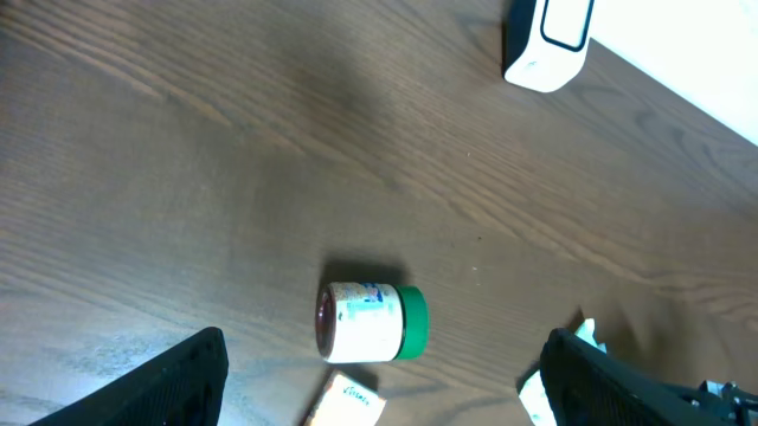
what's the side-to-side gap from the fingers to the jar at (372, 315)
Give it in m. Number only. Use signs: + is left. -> +0.007
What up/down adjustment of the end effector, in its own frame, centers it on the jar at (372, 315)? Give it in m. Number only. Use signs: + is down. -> +0.138
